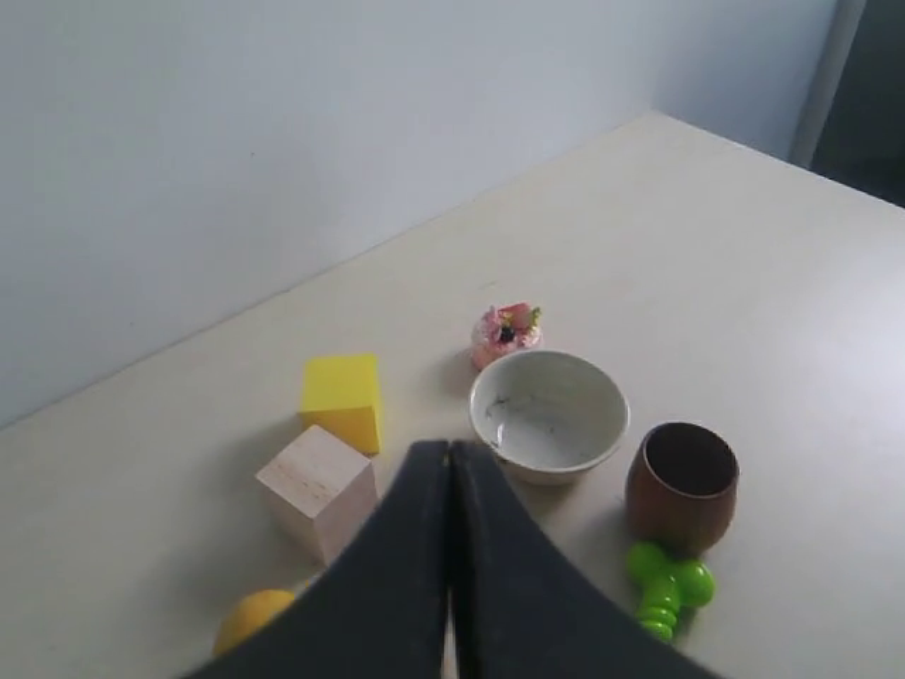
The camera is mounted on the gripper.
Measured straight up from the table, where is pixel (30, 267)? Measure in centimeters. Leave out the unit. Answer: 14.2
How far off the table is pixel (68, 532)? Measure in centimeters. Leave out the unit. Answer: 0.0
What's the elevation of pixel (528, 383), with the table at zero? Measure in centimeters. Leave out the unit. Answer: 2.7
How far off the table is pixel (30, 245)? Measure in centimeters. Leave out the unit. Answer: 16.1
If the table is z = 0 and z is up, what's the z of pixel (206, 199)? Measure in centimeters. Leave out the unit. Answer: 14.2
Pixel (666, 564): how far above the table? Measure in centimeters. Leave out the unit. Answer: 2.7
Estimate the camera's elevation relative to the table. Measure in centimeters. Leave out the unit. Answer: 48.1
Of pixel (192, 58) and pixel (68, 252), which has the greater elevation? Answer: pixel (192, 58)
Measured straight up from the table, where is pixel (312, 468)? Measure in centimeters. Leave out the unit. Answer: 6.1
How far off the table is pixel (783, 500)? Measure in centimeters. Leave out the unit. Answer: 0.0
